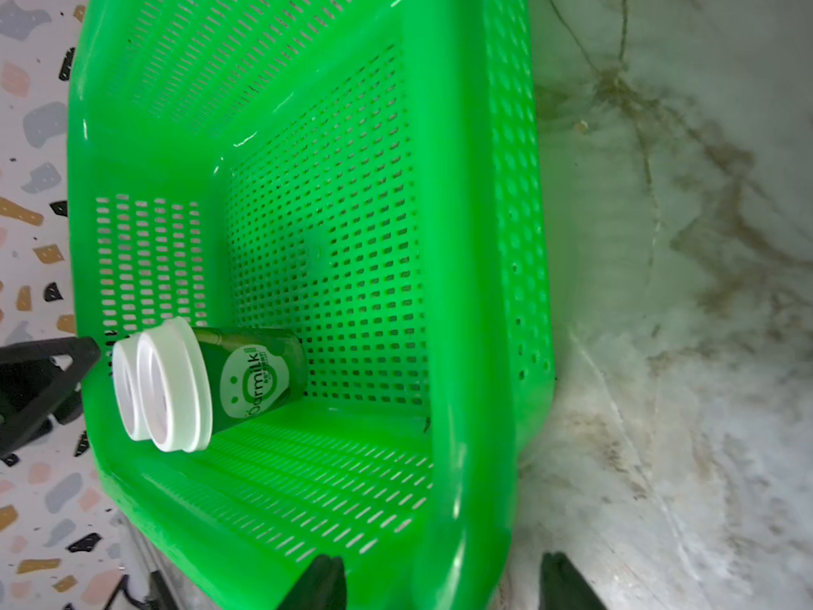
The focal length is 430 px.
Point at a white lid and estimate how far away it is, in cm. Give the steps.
Location: (174, 387)
Edge pixels: (157, 326), (189, 451)
Size in the image = √((189 - 157)² + (451 - 326)²) = 129 px
Actual size ≈ 6.3 cm
Distance from the camera = focal length · actual size / size in the image = 430 · 6.3 / 129 = 21.0 cm
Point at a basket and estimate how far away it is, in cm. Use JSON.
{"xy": [305, 160], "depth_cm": 26.7}
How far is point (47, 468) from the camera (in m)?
0.638
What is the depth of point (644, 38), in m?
0.138
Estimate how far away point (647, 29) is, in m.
0.137
